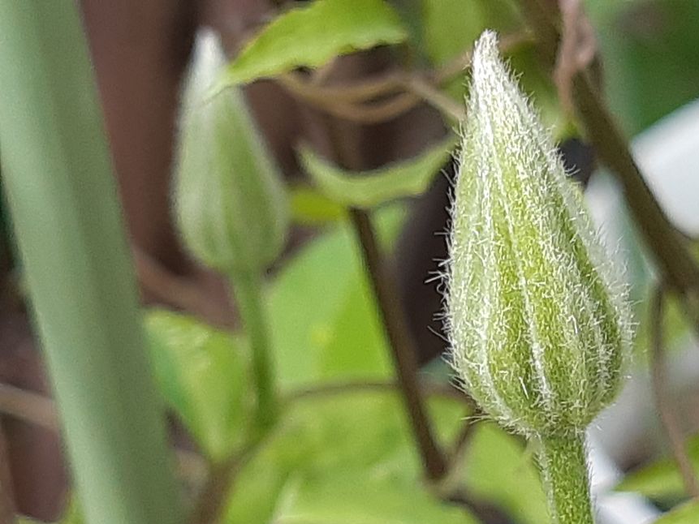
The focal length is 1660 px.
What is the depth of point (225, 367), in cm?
17.1
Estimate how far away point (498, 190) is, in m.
0.103
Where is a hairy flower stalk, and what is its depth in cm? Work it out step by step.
Pixel: (230, 200)
Endpoints: (201, 34), (269, 423)
Size in pixels = sqrt((269 - 201)^2 + (423 - 34)^2) = 395 px
True size: about 3.6 cm
Depth = focal length * true size / size in pixels = 1660 * 3.6 / 395 = 15.1 cm
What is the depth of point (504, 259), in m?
0.103
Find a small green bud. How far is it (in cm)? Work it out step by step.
Pixel: (529, 271)
Endpoints: (485, 34), (558, 434)
Size in pixels = sqrt((558 - 485)^2 + (434 - 34)^2) = 407 px
True size: about 2.5 cm
Depth = focal length * true size / size in pixels = 1660 * 2.5 / 407 = 10.2 cm
